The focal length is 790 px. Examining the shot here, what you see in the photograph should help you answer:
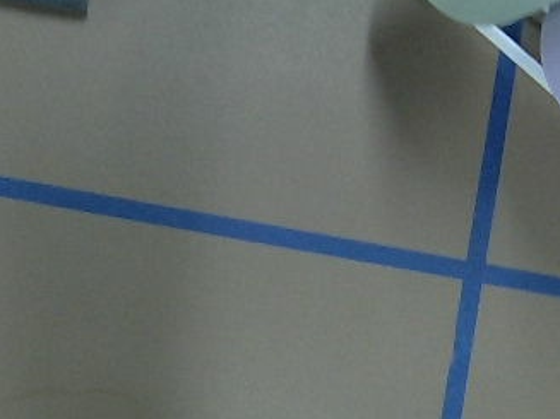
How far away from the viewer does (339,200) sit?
1.315 feet

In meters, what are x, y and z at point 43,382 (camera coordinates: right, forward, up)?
(-0.116, 0.389, -0.085)

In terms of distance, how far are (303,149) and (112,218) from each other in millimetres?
102

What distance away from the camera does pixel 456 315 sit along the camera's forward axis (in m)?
0.401

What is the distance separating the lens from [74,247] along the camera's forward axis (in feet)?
1.290

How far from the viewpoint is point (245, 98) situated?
0.401m

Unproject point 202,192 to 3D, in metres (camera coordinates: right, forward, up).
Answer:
(-0.039, 0.398, 0.009)

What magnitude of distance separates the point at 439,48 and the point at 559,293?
139 millimetres

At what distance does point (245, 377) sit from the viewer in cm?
39.4

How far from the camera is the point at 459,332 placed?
401mm

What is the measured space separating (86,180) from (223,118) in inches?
2.96

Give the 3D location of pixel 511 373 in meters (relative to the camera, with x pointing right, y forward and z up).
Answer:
(0.116, 0.401, -0.083)

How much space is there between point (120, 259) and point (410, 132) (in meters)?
0.160

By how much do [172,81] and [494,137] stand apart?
16.7cm

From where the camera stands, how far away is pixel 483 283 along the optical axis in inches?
15.85

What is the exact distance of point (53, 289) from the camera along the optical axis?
0.392 metres

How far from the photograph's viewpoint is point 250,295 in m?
0.397

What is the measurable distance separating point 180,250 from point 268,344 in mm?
64
